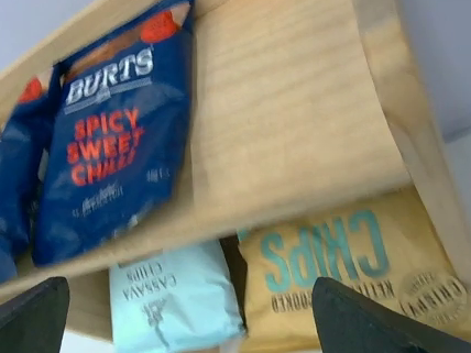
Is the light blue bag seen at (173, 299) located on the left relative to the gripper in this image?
Yes
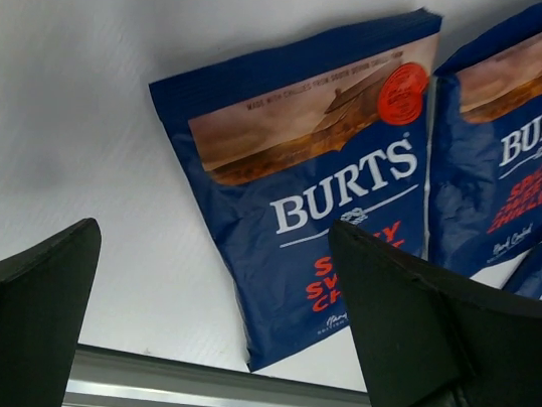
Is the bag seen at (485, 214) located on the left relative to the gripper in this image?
No
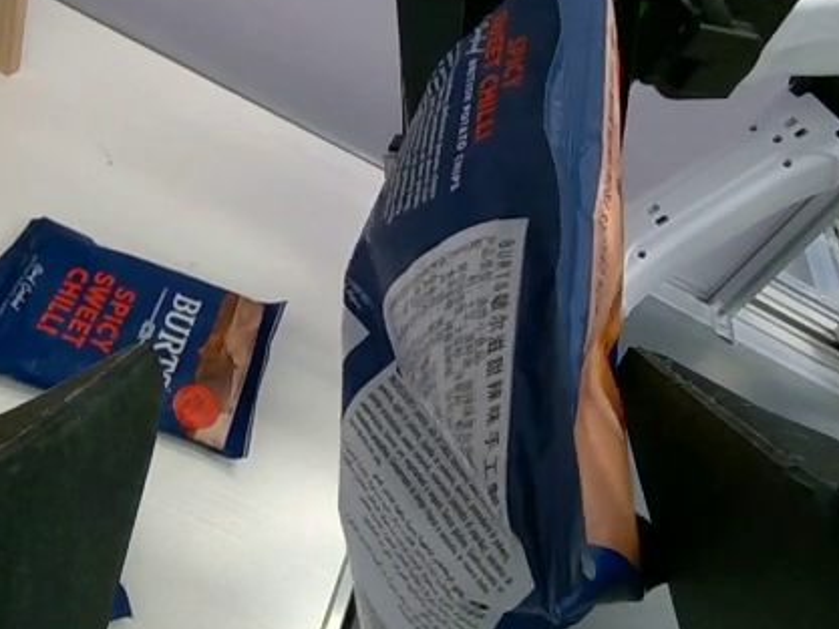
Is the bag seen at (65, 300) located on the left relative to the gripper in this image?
Yes
